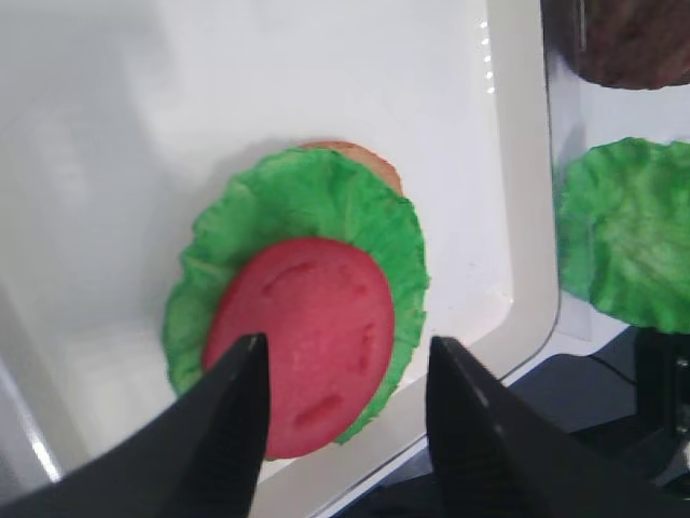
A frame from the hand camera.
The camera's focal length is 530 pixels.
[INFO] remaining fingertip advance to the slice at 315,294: 6cm.
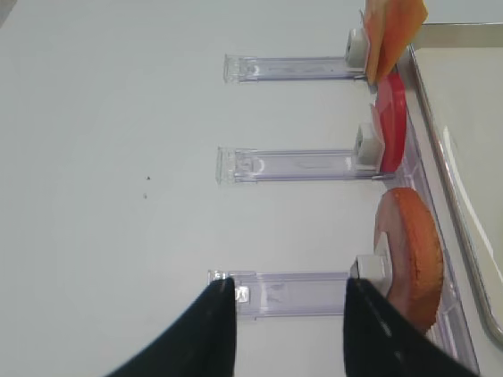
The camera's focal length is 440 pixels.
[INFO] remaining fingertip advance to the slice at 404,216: 13cm.
